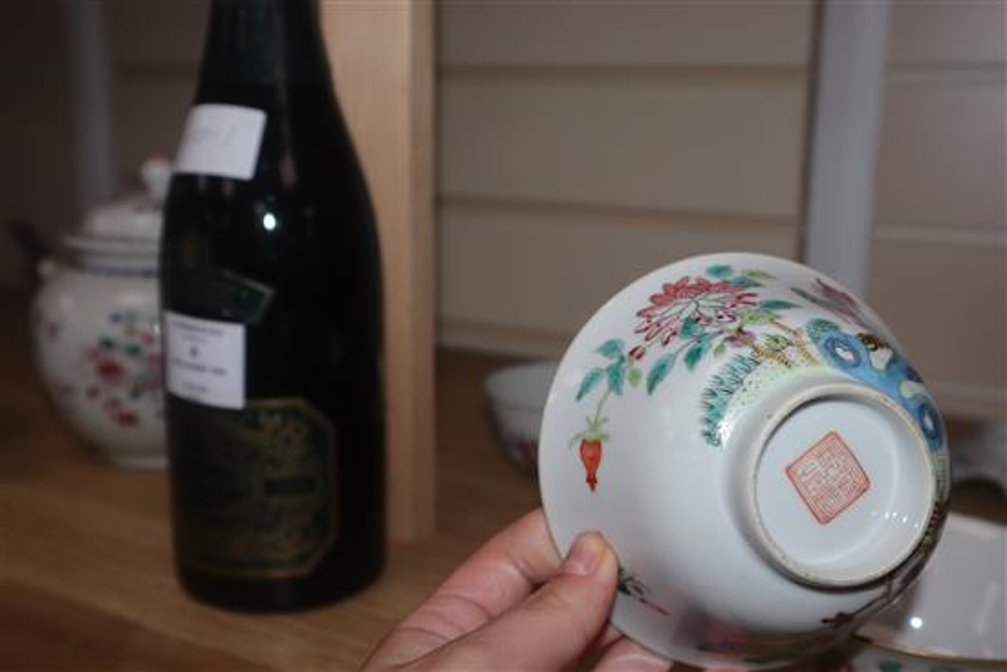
is the teapot lid seen at <134, 209> nearer to camera compared to the white price sticker seen at <205, 359>
True or false? -> False.
Out of the wine bottle label seen at <255, 487> and the white porcelain teapot seen at <108, 328>, which one is the farther away? -> The white porcelain teapot.
How far is the white price sticker seen at <205, 359> from the wine bottle label seen at <255, 487>, in mm? Roughly is fine. -> 57 mm.
How far is the white ceramic dish seen at <519, 409> from me, looking through this camera, in mm? Roughly is fine. -> 767 mm.
Find the real distance, not the image one, between the spot at pixel <248, 478> and the white ceramic dish seen at <519, 409>. Answer in mm. Roughly is fine. -> 161 mm.
I'm trying to tell which is farther from the camera, the spot at pixel <248, 478> or the spot at pixel <921, 248>. -> The spot at pixel <921, 248>.
I want to know how far the spot at pixel <899, 15> is from the camera. Answer in mm. Roughly is fine. -> 762 mm.
